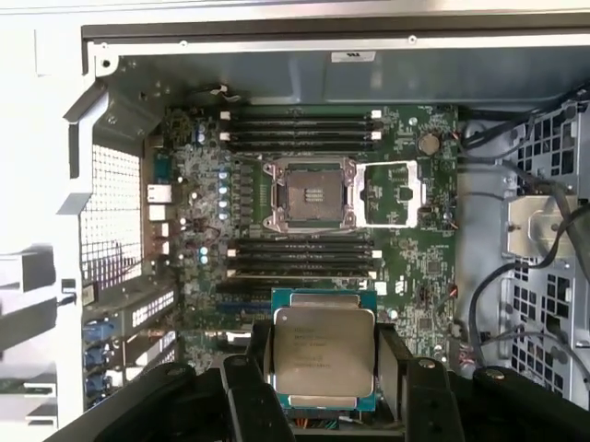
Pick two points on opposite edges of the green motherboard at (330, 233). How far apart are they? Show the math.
Actual span ≈ 28.8 cm
Edges: (174, 238), (456, 230)
Apparent span = √((456 - 174)² + (238 - 230)²) = 282 px
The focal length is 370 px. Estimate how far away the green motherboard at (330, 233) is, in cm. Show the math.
Distance = focal length × actual span / apparent span = 370 × 28.8 / 282 = 37.8 cm
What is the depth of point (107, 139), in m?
0.278
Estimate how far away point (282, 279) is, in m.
0.374
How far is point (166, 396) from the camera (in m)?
0.092
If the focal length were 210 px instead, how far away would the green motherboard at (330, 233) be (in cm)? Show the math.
Distance = focal length × actual span / apparent span = 210 × 28.8 / 282 = 21.4 cm
